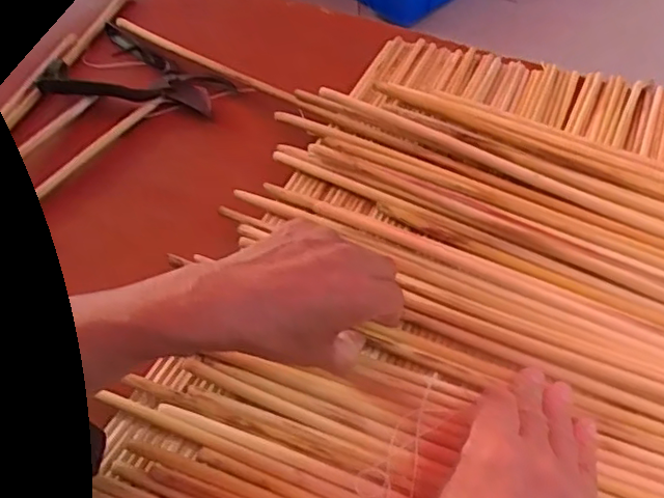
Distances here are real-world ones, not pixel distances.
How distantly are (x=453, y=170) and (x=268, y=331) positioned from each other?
0.803 ft

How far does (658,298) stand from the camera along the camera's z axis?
1.489 feet

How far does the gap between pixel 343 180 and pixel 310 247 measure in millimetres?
163

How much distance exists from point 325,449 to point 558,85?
419 mm

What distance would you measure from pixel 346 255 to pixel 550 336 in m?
0.153

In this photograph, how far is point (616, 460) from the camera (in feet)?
1.283

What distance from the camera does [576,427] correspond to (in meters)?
0.401

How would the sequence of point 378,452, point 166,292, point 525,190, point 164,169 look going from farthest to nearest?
point 164,169 > point 525,190 > point 378,452 > point 166,292

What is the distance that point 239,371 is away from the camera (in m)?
0.442

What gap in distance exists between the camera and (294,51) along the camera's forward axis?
0.728 metres

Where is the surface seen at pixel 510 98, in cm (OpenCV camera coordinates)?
(17.6, -14.9, 65.0)

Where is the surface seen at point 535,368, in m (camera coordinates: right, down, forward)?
(0.131, 0.077, 0.425)

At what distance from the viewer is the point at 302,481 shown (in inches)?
15.54

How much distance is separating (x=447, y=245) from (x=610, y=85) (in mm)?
246

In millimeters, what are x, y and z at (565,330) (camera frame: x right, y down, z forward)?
(156, 54, 439)

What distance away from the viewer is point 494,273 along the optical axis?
1.561 ft

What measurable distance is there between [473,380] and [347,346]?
0.281ft

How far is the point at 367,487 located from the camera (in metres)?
0.389

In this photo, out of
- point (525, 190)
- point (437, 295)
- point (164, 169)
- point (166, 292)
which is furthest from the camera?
point (164, 169)

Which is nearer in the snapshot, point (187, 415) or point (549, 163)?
point (187, 415)

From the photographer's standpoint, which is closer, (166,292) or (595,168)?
(166,292)

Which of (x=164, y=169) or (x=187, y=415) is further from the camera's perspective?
(x=164, y=169)

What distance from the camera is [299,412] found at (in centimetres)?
42.2
